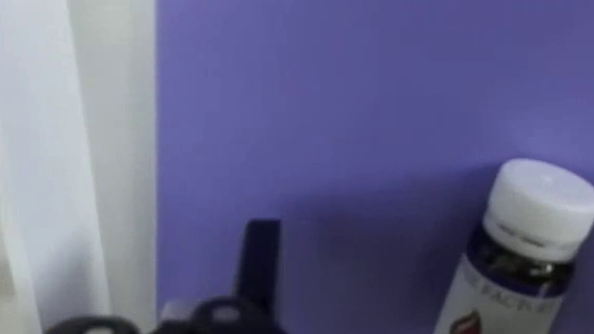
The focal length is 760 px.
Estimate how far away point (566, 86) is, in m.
0.166
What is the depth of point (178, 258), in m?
0.197
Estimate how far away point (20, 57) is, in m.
0.150
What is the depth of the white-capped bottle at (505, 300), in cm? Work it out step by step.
Real span ~ 2.4 cm
Opposite edges: (454, 278), (554, 321)
Apparent span = sqrt((554 - 454)**2 + (321 - 278)**2) = 109 px
Distance from the camera = focal length * real span / apparent span = 760 * 2.4 / 109 = 16.7 cm
